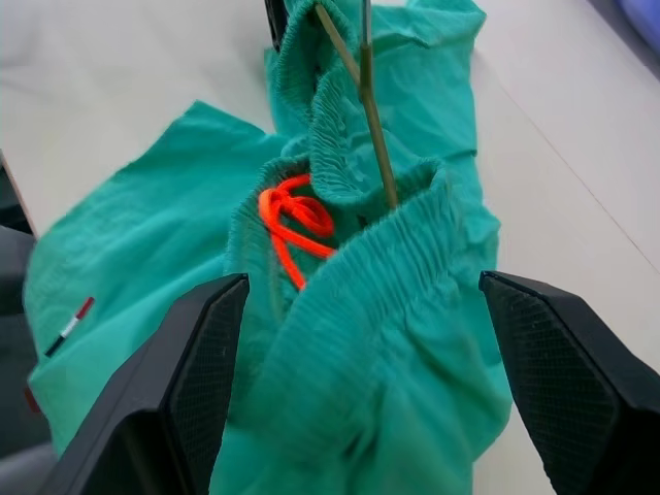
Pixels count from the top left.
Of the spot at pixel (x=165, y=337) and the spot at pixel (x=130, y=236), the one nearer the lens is the spot at pixel (x=165, y=337).
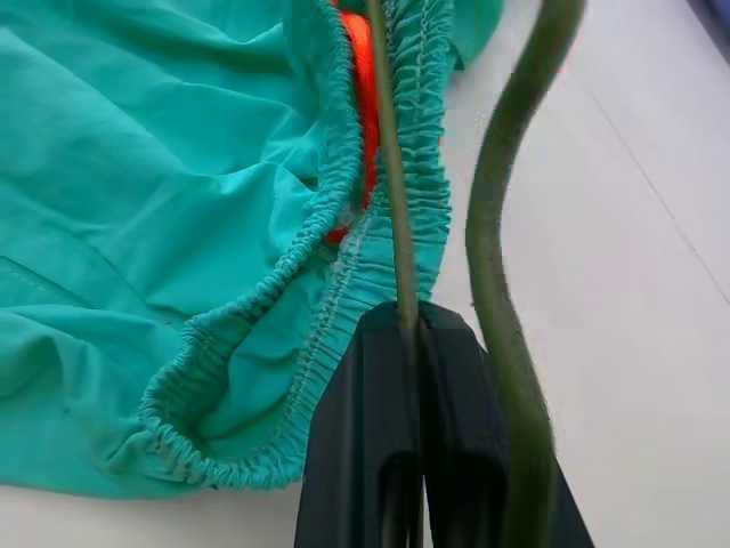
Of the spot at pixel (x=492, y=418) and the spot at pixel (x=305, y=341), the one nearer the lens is the spot at pixel (x=492, y=418).
